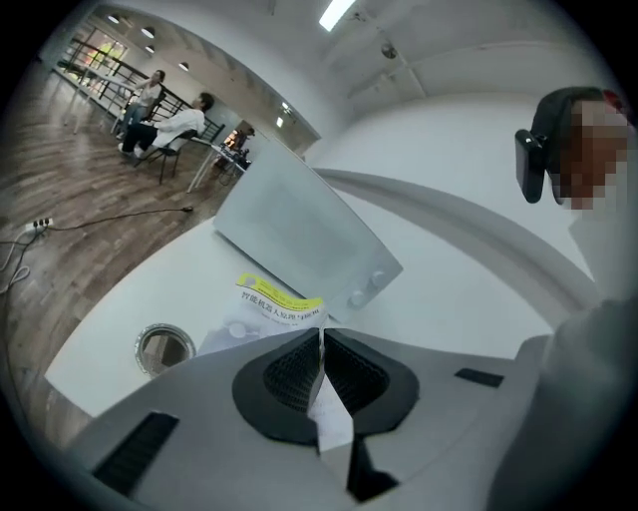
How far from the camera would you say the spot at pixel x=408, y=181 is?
The spot at pixel x=408, y=181 sits about 77.2 cm away.

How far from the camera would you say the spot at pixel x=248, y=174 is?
The spot at pixel x=248, y=174 sits about 27.4 cm away.

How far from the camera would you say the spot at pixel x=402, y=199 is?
The spot at pixel x=402, y=199 sits about 95.1 cm away.

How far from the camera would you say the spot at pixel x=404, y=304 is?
The spot at pixel x=404, y=304 sits about 64.8 cm away.

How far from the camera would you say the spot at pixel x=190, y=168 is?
The spot at pixel x=190, y=168 sits about 215.5 cm away.

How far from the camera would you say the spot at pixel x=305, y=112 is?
The spot at pixel x=305, y=112 sits about 210.6 cm away.

